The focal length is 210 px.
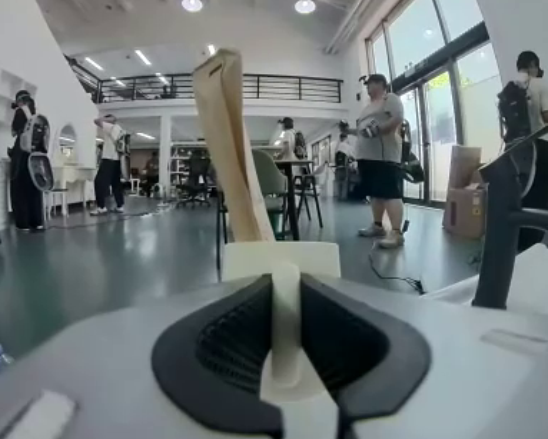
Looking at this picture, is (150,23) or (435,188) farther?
(150,23)

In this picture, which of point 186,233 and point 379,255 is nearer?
point 379,255

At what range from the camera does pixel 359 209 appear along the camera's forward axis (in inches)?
148.17

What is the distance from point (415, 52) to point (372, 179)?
3.613 metres

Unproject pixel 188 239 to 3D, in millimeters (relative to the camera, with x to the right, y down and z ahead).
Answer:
(-849, 216, 2112)

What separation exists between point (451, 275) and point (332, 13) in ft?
24.360

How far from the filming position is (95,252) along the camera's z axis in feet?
5.075

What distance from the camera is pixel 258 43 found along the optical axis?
5.304m

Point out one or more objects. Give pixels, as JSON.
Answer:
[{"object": "cream cup", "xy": [316, 258]}, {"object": "flat wooden stick", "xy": [232, 153]}]

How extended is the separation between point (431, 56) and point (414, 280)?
3978 millimetres

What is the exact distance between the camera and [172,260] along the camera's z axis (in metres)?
1.576

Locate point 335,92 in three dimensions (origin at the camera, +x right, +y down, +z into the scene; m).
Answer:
(1.993, -4.043, 5.940)

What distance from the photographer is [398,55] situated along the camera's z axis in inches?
135.99

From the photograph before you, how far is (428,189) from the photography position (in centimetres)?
344.1

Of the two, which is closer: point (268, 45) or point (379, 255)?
point (379, 255)

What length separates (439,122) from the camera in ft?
9.462

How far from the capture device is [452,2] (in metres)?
1.723

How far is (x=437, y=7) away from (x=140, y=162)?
28.273 feet
